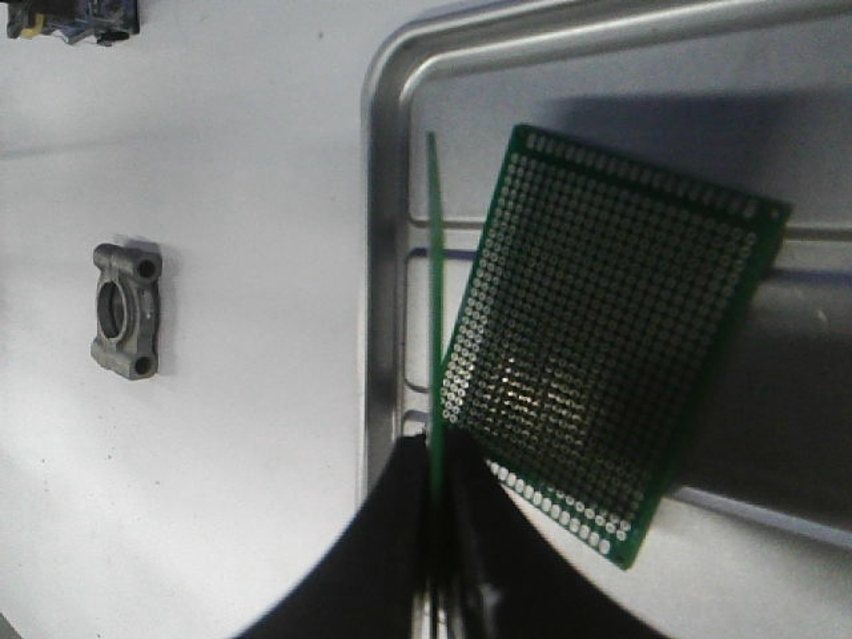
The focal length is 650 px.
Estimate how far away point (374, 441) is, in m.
0.183
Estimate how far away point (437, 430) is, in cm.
11.1
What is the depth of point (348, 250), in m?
0.195
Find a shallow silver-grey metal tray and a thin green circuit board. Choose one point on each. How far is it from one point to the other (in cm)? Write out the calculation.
Shallow silver-grey metal tray: pixel (728, 92), depth: about 12.1 cm
Thin green circuit board: pixel (619, 266), depth: about 13.5 cm
Offset in the image plane: about 3.4 cm
Depth offset = 13.5 - 12.1 = 1.4 cm
Straight-line distance = sqrt(offset in the image plane^2 + depth offset^2) = sqrt(3.4^2 + 1.4^2) = 3.7 cm
